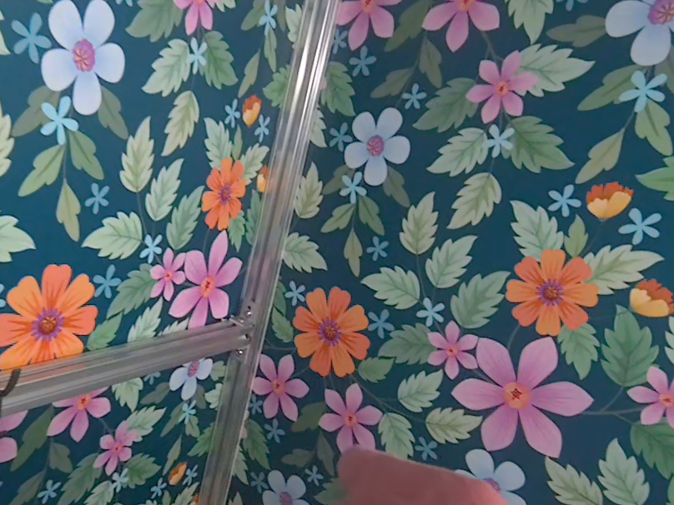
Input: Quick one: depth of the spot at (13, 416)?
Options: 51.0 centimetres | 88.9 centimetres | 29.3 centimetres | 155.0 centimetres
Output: 51.0 centimetres
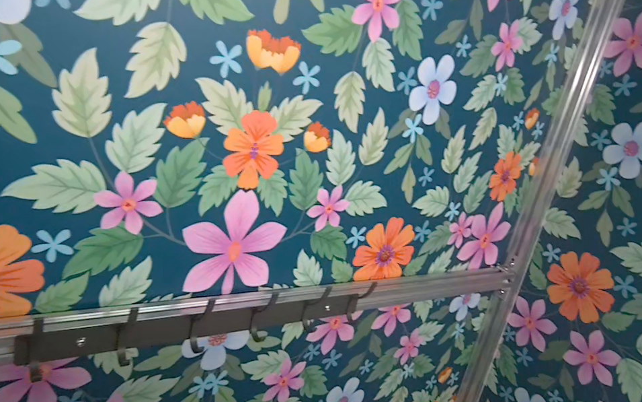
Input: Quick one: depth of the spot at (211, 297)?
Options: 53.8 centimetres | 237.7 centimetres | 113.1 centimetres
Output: 53.8 centimetres
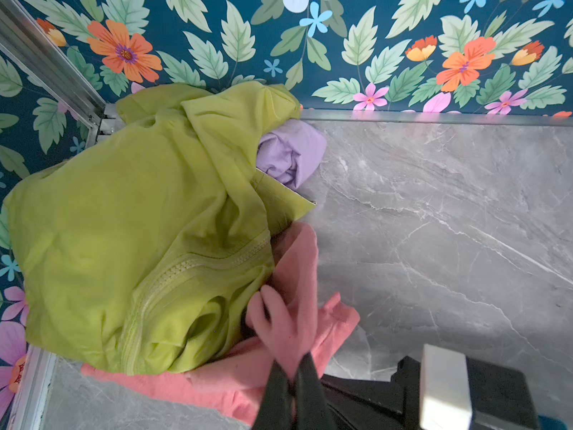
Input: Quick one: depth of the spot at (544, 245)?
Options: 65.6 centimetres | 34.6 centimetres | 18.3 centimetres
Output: 34.6 centimetres
